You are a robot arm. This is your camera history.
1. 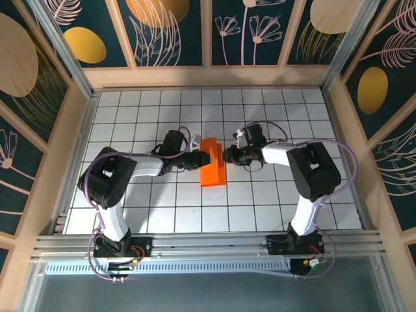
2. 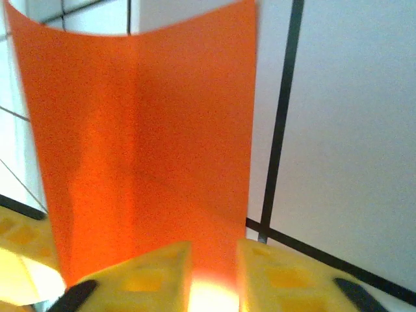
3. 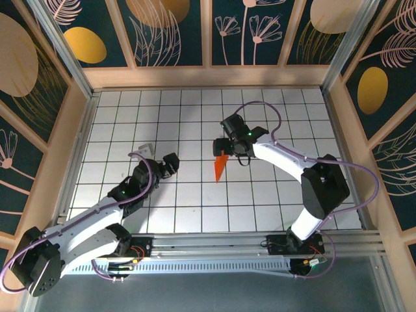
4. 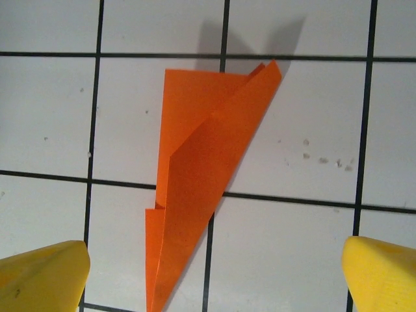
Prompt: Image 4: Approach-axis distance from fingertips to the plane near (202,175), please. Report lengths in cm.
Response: roughly 8.0 centimetres

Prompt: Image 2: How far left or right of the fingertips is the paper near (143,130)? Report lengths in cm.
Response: 3.8 centimetres to the left

